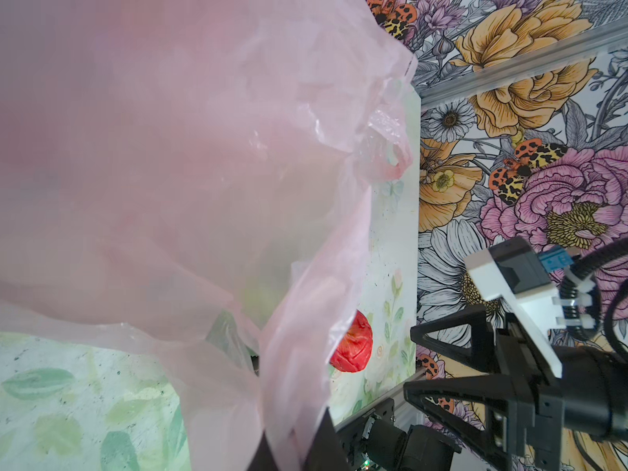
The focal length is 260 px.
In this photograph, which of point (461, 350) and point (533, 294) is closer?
point (533, 294)

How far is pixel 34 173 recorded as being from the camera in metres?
0.15

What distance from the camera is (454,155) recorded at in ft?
2.51

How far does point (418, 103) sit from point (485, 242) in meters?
0.39

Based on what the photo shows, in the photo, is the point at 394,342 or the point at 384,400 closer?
the point at 384,400

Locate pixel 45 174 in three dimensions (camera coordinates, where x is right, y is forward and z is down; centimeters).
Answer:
(-17.0, 15.8, -3.6)

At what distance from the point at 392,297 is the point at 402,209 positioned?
7.87 inches

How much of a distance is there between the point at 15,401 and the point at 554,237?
34.25 inches

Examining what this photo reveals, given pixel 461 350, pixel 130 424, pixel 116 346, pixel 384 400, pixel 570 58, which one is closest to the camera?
pixel 116 346

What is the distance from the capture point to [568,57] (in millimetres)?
618

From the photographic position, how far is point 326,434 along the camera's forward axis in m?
0.07

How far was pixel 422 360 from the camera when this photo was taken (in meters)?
0.77

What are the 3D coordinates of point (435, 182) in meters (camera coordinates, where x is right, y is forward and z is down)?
(0.355, 0.794, -0.147)

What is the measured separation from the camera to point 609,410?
19.8 centimetres

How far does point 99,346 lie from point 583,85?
94.9 centimetres

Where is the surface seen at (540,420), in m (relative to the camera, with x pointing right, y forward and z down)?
(0.154, 0.193, 0.117)

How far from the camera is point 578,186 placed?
1.975ft

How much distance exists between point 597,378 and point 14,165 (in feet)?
1.35

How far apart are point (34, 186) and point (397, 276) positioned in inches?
24.15

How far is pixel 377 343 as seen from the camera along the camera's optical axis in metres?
0.56

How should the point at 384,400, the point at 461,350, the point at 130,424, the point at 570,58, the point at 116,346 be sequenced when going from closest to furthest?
1. the point at 116,346
2. the point at 130,424
3. the point at 461,350
4. the point at 384,400
5. the point at 570,58

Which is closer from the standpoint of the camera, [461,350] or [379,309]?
[461,350]

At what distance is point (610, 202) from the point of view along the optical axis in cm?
57.1
